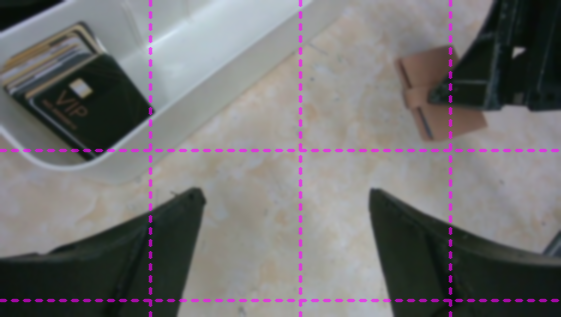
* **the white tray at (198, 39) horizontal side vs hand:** left
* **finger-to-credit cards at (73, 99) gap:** 164 mm
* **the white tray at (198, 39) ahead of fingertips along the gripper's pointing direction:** 197 mm
